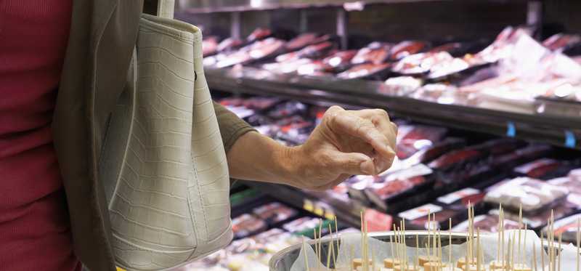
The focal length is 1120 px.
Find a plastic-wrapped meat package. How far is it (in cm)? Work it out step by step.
Position in the image: (526, 195)
Edges: (486, 195), (568, 194)
Apparent size = sqrt((568 - 486)**2 + (195 - 194)**2) = 82 px
Actual size ~ 18.4 cm
Depth = focal length * actual size / apparent size = 1120 * 18.4 / 82 = 251.3 cm
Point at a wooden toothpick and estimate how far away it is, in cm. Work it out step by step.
Position in the image: (449, 242)
Edges: (450, 217), (450, 265)
Apparent size = 265 - 217 = 48 px
Actual size ~ 6.3 cm
Depth = focal length * actual size / apparent size = 1120 * 6.3 / 48 = 147.0 cm
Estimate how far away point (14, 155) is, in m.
1.500
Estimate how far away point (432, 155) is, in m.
3.009
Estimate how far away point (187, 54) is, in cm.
150.9
